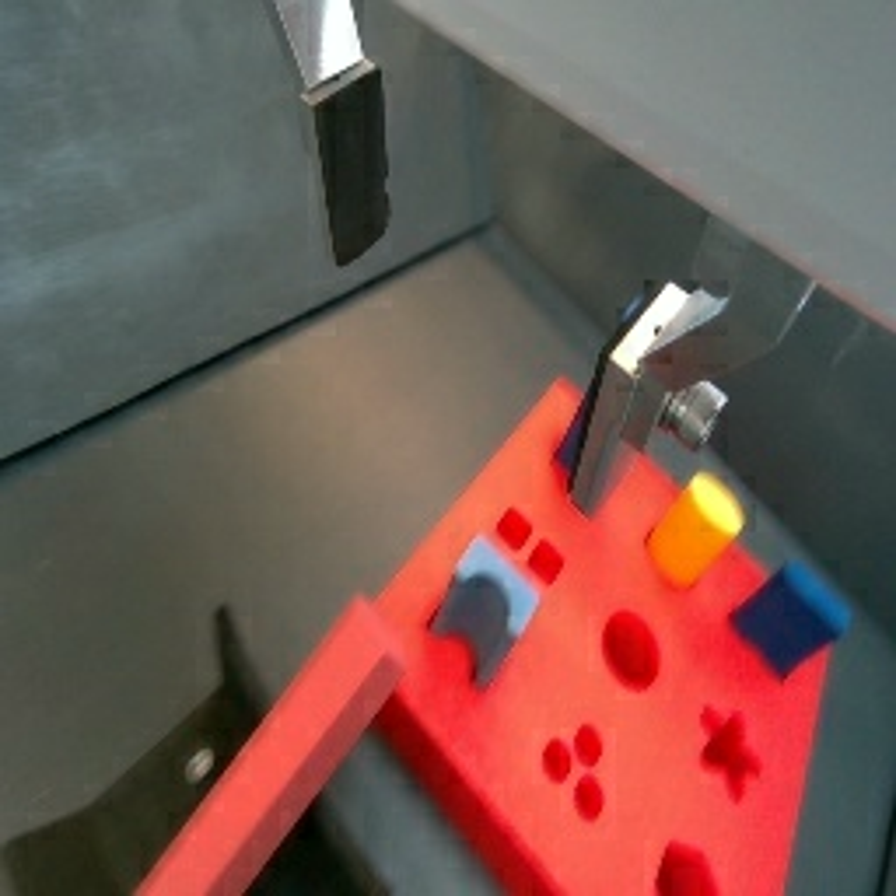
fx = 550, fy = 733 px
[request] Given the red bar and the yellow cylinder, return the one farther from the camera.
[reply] the yellow cylinder
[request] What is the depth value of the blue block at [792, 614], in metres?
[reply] 0.320m
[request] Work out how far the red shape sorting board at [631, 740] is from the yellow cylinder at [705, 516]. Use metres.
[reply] 0.108m
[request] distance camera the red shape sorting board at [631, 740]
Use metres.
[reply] 0.296m
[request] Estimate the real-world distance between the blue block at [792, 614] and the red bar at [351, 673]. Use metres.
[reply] 0.265m
